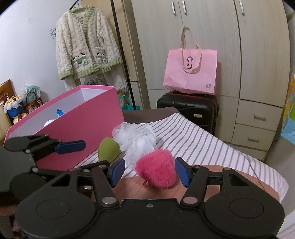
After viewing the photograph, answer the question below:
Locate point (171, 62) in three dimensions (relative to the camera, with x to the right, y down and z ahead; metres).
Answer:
(0.139, -0.412, 0.759)

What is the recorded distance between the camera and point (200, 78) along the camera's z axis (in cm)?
67.7

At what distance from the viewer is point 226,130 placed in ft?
2.98

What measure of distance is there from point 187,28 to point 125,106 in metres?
0.84

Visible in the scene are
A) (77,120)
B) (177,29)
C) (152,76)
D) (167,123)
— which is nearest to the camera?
(77,120)

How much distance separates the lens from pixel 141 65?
46.70 inches

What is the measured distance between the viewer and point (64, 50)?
0.76 metres

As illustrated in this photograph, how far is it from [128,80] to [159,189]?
0.80 m

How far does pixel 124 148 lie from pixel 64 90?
1602 mm

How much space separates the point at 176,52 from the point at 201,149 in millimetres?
711

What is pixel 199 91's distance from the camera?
0.71 m

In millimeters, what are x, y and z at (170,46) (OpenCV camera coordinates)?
(145, -555, 779)

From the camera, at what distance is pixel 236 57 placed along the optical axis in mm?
599

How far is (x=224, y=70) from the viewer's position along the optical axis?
0.69 m

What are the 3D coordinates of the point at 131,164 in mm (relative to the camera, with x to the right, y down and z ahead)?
(-31, 62, 242)

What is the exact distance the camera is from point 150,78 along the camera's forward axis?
3.322 feet

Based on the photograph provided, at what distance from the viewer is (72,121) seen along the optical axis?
22.7 centimetres

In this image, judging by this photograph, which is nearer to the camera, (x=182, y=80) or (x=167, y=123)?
(x=167, y=123)

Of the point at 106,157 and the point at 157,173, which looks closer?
the point at 157,173

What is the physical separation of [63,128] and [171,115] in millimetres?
273

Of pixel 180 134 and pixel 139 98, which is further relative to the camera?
pixel 139 98

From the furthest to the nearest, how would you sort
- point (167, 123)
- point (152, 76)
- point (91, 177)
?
point (152, 76), point (167, 123), point (91, 177)

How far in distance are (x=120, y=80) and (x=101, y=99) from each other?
3.525ft
